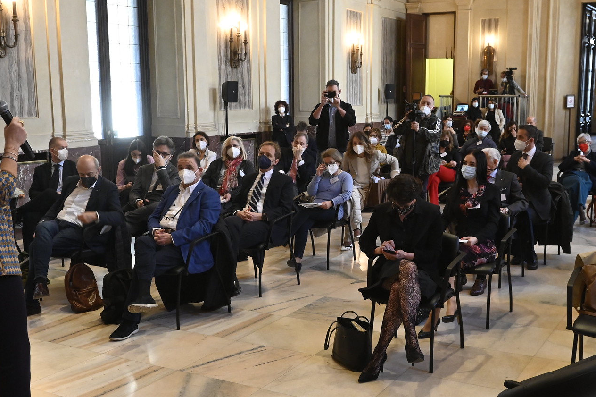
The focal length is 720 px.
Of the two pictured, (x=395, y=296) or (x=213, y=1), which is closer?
(x=395, y=296)

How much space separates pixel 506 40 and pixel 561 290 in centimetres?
1276

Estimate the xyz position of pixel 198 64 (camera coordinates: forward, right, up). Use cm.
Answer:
(1168, -159, 215)

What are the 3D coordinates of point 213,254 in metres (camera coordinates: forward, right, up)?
(5.86, -0.68, -0.46)

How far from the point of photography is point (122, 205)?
7.63 m

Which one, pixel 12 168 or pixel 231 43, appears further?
pixel 231 43

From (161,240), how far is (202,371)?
1308 millimetres

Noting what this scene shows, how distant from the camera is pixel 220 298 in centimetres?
596

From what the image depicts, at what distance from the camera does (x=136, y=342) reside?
5.26 meters

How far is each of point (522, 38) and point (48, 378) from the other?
52.3 feet

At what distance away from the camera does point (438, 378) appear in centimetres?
451

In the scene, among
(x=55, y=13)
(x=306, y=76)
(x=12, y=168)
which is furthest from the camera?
(x=306, y=76)

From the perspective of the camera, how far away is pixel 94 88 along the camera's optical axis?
34.9 ft

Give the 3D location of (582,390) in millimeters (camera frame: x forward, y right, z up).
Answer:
(1878, 761, -514)

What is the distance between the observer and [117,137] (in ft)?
36.6

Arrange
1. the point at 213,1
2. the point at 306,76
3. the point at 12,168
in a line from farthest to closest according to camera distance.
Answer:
the point at 306,76
the point at 213,1
the point at 12,168

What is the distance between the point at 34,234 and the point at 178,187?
1.51m

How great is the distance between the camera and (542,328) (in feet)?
17.9

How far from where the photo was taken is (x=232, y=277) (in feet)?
20.0

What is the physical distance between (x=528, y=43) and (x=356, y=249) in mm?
11500

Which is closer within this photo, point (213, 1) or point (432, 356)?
point (432, 356)

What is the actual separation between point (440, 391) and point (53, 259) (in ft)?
17.2

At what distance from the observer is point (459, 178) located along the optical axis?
20.2 feet
